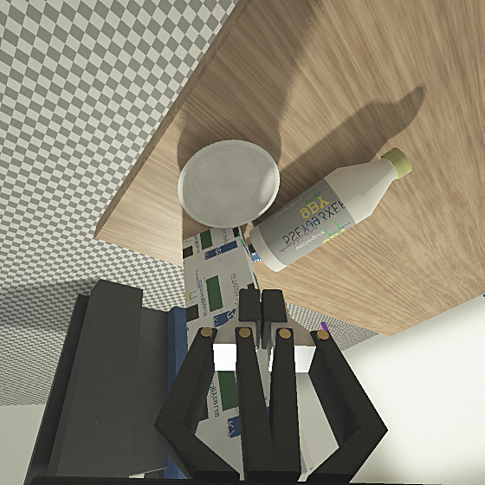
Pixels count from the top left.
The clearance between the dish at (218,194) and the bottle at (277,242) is 1.3 cm.
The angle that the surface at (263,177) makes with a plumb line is 49°.
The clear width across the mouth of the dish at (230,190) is 9.5 cm.
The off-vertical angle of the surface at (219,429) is 0°.
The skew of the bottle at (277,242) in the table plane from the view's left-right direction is 38°.
